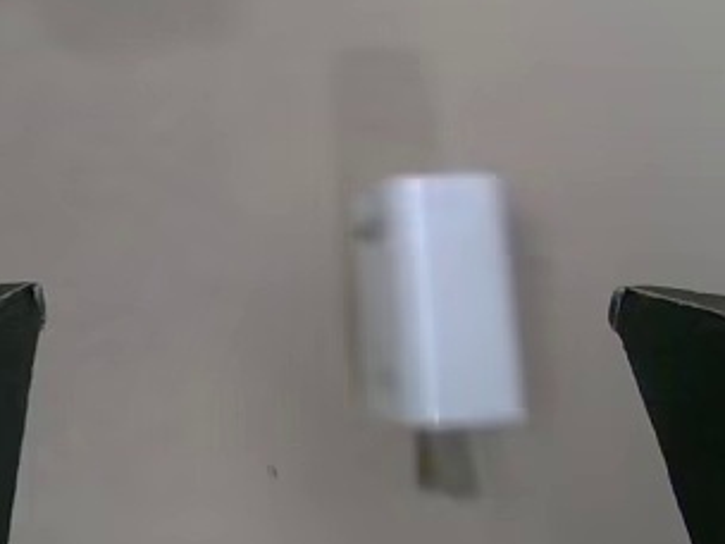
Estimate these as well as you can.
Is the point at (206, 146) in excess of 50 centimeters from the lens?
no
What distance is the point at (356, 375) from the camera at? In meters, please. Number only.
0.208
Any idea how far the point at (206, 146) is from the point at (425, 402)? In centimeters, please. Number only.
7.3
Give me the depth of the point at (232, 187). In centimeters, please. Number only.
20.7
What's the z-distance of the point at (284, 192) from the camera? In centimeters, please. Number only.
21.1
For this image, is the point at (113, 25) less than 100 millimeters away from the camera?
no
